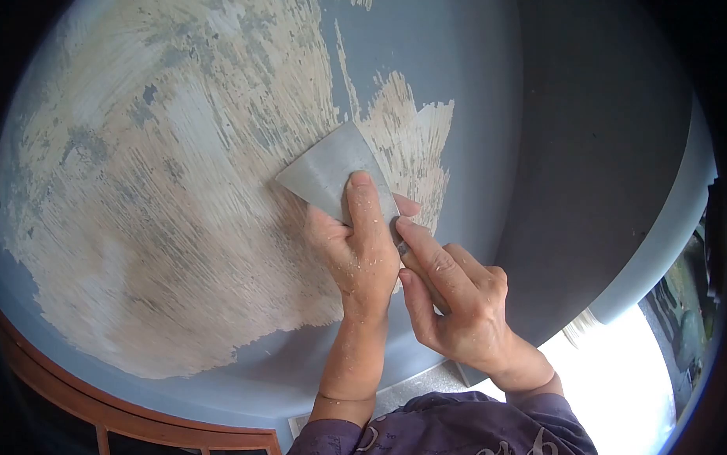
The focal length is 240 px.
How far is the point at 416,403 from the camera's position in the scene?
375 mm

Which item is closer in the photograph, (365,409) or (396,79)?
(396,79)

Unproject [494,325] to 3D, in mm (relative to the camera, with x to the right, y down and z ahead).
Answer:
(94, 68, 143)

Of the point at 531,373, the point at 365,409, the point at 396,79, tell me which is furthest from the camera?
the point at 365,409

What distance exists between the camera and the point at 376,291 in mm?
164

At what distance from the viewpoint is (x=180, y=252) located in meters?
0.189

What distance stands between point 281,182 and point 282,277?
137 mm

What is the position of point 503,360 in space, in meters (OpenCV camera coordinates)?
(0.127, 0.117, 0.166)

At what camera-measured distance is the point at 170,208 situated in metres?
0.160

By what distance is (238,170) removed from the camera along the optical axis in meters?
0.169

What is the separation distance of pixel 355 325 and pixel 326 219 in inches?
3.71

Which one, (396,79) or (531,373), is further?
(531,373)

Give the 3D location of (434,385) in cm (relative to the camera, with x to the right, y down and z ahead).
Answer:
(38.1, 82.4, 102.7)

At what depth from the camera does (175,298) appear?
0.716 ft

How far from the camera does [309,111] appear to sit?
16.2 centimetres

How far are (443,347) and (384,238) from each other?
0.092 metres

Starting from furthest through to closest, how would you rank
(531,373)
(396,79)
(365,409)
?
(365,409) > (531,373) > (396,79)

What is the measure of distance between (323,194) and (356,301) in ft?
0.268

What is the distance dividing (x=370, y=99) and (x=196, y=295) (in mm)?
281

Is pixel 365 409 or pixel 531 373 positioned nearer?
pixel 531 373

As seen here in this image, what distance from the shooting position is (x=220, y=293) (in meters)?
0.243

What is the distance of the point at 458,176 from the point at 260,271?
0.817ft

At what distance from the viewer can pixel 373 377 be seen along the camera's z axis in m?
0.248
